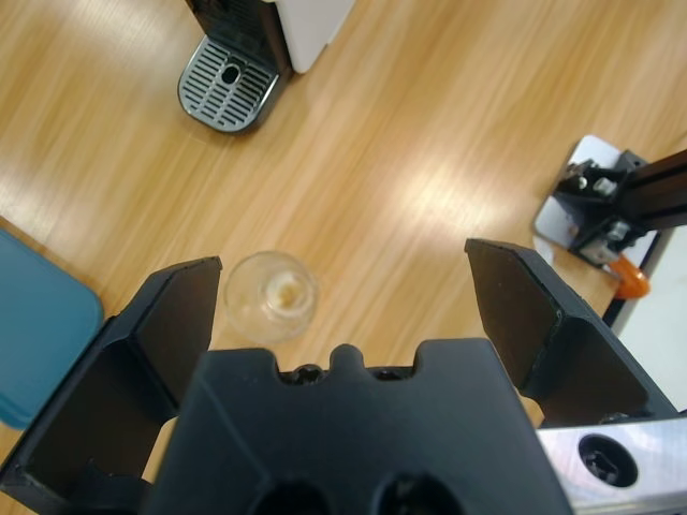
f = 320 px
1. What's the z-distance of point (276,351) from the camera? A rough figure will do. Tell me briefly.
33 centimeters or so.
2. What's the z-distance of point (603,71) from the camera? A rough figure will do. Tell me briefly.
32 centimeters or so.
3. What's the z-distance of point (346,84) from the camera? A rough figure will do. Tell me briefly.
33 centimeters or so.
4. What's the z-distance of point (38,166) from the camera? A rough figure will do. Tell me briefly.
33 centimeters or so.
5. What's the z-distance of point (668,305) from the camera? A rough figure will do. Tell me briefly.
32 centimeters or so.
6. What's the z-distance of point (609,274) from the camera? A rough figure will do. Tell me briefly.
32 centimeters or so.
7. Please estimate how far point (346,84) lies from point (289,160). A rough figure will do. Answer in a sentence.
My estimate is 10 centimeters.
